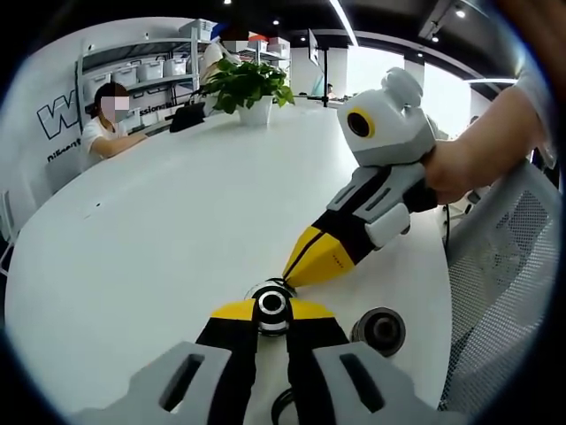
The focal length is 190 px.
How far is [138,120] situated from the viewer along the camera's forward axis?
1.46 meters

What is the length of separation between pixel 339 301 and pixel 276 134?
554 mm

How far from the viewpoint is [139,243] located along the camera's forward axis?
7.41 inches

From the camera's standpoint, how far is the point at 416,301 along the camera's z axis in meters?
0.13

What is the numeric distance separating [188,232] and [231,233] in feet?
0.18

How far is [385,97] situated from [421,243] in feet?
0.60

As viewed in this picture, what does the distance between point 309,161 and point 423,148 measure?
0.937ft

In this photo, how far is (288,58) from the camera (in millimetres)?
3382

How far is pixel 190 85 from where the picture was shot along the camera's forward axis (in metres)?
2.12

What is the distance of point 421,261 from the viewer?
167 millimetres

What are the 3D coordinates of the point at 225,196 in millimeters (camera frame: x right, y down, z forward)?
(-81, -29, 270)

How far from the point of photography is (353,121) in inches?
5.21

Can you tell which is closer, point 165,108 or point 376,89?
point 376,89

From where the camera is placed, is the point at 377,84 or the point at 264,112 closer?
the point at 264,112

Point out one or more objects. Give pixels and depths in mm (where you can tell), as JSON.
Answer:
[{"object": "rubber ring", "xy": [257, 292]}, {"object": "metal wheel", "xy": [271, 303], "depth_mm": 123}]

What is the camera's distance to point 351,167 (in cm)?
35.9

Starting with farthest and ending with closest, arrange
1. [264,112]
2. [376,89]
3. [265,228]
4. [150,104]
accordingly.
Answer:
[150,104] > [264,112] > [265,228] > [376,89]

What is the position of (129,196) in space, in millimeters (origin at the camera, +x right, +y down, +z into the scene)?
(-299, -39, 283)
